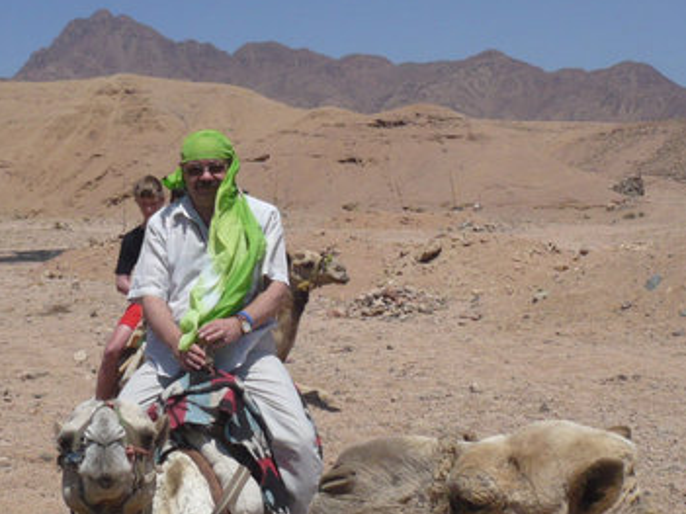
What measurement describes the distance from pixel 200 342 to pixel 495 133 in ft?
114

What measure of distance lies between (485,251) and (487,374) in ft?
19.4

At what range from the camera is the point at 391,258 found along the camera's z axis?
645 inches

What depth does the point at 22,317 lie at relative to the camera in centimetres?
1258

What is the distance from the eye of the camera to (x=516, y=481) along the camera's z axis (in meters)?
2.07

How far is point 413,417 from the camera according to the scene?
7.94 meters

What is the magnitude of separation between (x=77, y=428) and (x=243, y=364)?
1.75 m

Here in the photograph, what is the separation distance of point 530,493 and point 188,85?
5043 cm

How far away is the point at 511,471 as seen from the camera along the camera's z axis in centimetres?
209

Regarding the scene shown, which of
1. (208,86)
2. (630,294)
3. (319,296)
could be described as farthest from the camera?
(208,86)

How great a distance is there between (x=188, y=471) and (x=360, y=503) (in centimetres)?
157

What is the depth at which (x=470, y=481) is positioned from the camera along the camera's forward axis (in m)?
2.10

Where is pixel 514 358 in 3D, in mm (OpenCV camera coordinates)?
(1880, 1112, 10345)

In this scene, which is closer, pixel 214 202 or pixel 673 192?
pixel 214 202

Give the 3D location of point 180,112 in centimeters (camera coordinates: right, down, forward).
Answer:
(-784, -699, 4516)

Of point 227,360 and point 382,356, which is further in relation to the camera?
point 382,356

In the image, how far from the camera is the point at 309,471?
408 centimetres

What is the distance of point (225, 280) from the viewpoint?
4.10m

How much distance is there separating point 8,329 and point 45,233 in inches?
668

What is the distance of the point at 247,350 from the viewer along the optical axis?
14.0 feet

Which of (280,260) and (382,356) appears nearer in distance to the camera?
(280,260)

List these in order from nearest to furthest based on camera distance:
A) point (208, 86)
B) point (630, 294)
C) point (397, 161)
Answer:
point (630, 294)
point (397, 161)
point (208, 86)

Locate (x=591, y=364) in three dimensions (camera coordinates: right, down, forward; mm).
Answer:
(2595, 1124, 9909)
